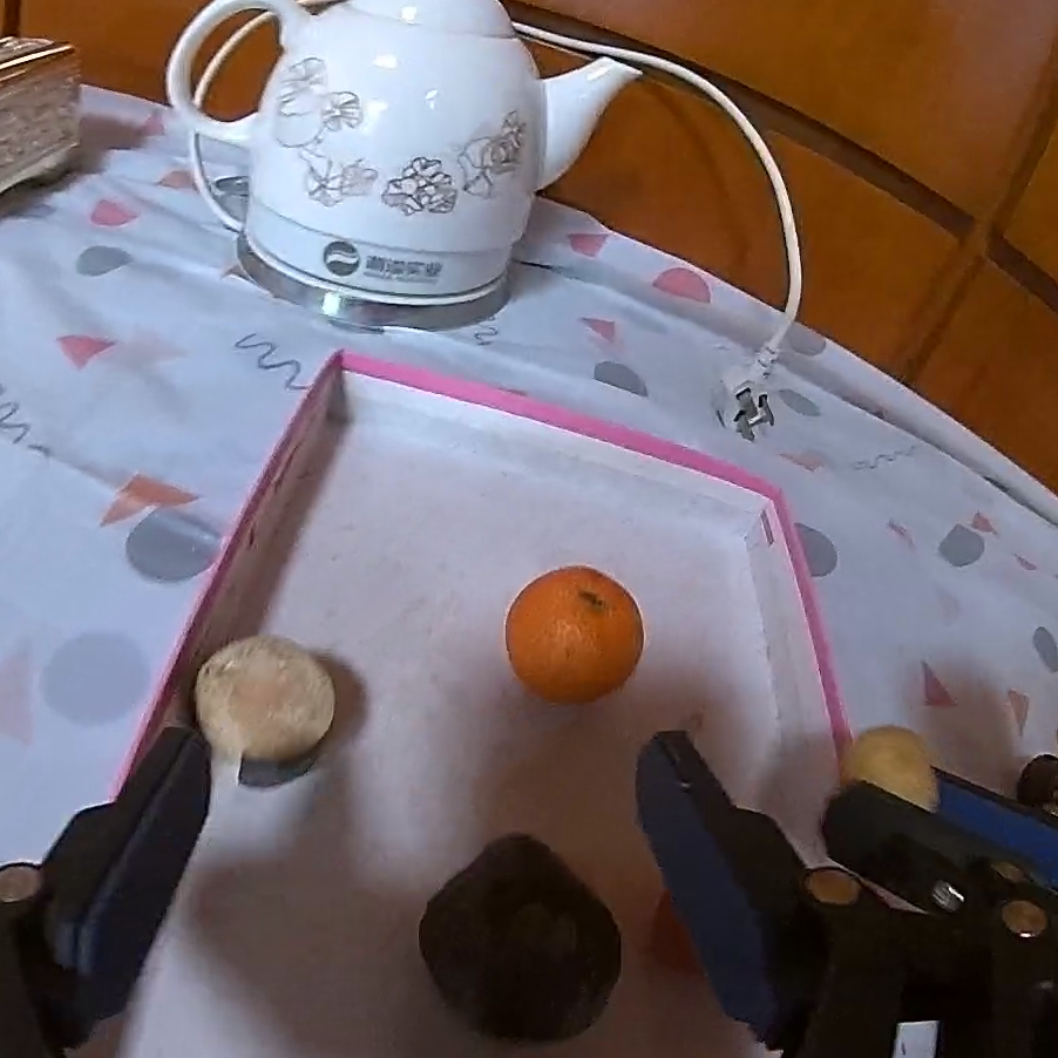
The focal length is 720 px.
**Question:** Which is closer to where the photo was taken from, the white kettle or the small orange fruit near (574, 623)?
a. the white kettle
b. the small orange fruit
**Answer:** b. the small orange fruit

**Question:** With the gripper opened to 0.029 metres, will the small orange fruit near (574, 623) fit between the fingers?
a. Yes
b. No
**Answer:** b. No

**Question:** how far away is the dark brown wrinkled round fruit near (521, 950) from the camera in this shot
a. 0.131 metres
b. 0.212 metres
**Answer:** a. 0.131 metres

